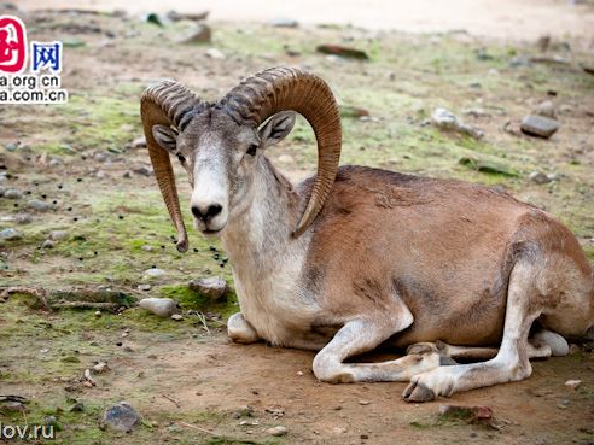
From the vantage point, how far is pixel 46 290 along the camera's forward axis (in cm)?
1011

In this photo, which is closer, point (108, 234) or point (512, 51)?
point (108, 234)

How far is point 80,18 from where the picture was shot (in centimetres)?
2221

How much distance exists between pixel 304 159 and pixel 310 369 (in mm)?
5985

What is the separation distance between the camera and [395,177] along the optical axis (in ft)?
33.0

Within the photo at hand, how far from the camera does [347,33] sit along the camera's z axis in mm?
23066

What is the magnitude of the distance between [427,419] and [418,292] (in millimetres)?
1689

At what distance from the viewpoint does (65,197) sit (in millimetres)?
12717

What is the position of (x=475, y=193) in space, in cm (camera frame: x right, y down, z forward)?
(163, -26, 992)

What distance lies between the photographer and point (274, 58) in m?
19.9

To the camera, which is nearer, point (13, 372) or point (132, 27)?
point (13, 372)

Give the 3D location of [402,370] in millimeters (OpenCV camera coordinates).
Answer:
(856, 1204, 8788)

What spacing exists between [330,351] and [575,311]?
2.27 meters

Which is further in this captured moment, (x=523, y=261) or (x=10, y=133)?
(x=10, y=133)

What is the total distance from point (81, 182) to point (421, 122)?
571cm

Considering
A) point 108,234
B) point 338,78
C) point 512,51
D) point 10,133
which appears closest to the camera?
point 108,234

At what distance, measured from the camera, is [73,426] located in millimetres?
7648

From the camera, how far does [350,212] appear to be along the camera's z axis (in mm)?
9665

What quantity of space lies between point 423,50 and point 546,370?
1373 cm

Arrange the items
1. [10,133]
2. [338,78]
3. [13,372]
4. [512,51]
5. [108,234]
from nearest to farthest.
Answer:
1. [13,372]
2. [108,234]
3. [10,133]
4. [338,78]
5. [512,51]

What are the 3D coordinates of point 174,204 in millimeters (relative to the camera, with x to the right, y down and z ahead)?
(-1137, -168, 10030)

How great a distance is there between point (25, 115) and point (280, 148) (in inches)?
151

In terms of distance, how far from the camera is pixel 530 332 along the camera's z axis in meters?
9.69
